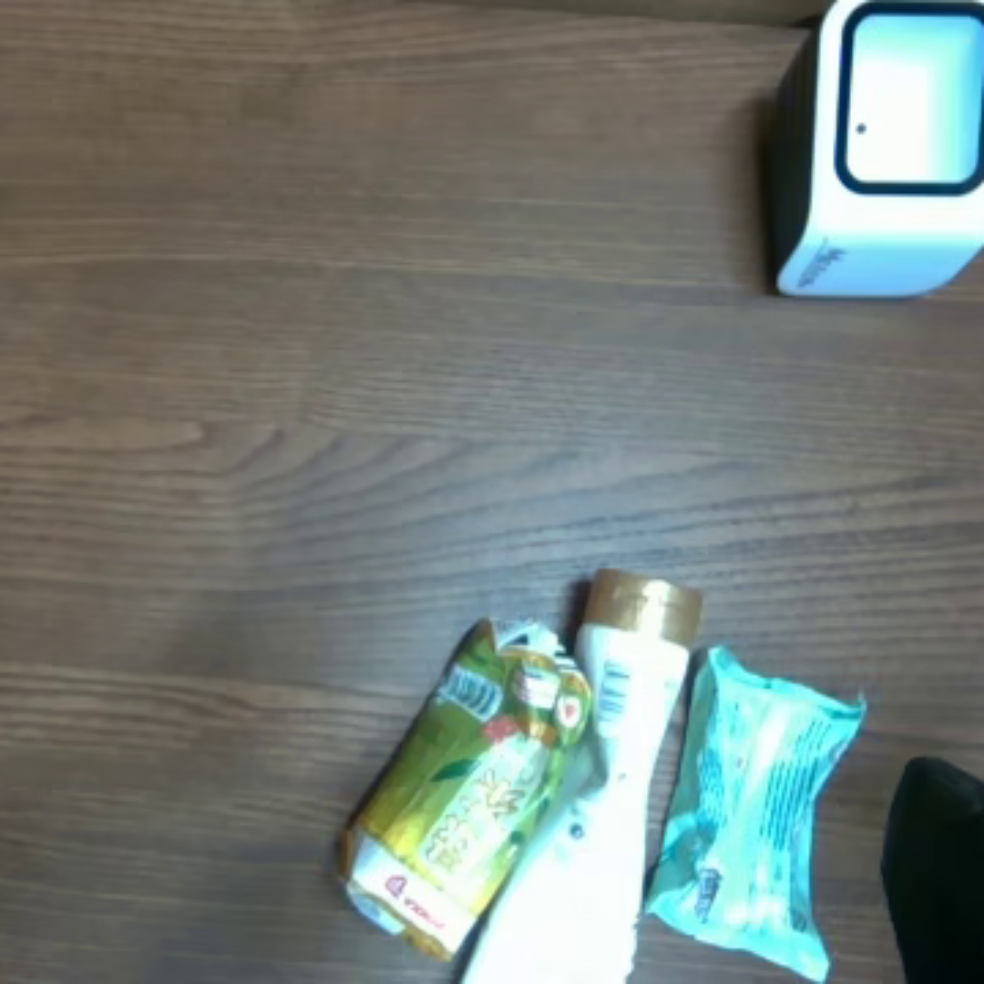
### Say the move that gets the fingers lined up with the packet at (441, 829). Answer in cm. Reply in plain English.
Needs 1.5 cm right and 20.7 cm down to point at the packet at (441, 829).

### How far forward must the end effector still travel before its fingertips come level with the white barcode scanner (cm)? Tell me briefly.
Around 36.6 cm to go.

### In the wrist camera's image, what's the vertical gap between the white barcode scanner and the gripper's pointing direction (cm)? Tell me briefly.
The white barcode scanner is 4.9 cm up.

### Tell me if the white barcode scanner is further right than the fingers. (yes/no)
yes

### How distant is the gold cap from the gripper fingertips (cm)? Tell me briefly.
Approximately 29.8 cm.

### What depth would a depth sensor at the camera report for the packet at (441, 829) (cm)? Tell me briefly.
Close to 35.9 cm.

